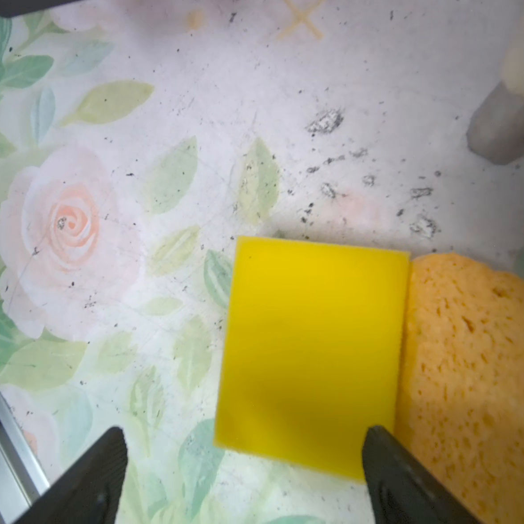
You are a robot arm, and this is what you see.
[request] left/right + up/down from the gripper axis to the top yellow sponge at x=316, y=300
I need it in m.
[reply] right 0.031 metres / up 0.023 metres
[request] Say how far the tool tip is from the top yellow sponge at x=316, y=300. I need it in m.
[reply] 0.057 metres
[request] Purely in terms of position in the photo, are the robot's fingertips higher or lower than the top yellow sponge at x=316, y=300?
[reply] lower
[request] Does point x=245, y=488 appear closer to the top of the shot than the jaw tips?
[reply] no
